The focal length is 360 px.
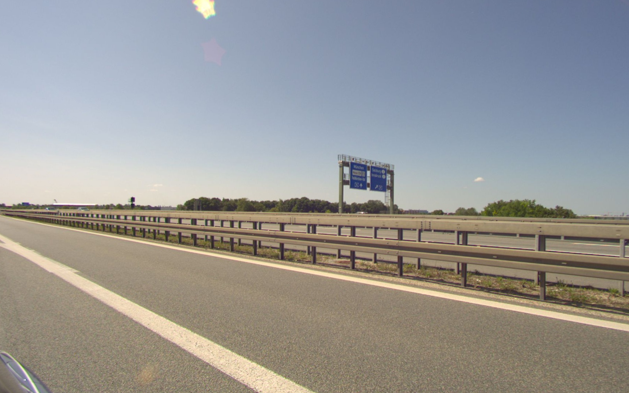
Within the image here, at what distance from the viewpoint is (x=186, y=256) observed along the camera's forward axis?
10.8m

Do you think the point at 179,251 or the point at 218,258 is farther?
the point at 179,251

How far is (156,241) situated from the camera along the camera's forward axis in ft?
55.5

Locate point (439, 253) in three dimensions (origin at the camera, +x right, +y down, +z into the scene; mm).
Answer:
(2367, 1048, 6840)

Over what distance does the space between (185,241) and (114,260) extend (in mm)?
7150

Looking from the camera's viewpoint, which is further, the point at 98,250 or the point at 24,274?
the point at 98,250

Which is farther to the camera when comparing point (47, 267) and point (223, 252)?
point (223, 252)

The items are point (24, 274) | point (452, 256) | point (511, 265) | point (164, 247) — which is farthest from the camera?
point (164, 247)

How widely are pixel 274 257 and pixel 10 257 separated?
25.5ft

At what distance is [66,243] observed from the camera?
50.2ft

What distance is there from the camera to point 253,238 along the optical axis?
10864mm

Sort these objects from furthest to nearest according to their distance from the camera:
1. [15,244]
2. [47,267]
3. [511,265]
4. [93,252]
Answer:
[15,244]
[93,252]
[47,267]
[511,265]

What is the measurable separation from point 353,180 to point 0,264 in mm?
51041

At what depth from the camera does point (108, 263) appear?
986 centimetres

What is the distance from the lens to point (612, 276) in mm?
4988

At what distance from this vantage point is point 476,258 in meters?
6.26

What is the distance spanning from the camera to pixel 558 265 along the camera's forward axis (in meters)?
5.46

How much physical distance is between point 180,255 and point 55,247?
585cm

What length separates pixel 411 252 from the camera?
725 cm

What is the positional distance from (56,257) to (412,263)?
10.5 meters

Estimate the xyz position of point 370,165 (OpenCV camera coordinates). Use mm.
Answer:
(9662, -5240, 62741)

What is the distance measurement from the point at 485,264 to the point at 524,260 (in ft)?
1.99

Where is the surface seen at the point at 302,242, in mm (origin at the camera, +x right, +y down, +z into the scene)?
(-303, 1166, 9371)
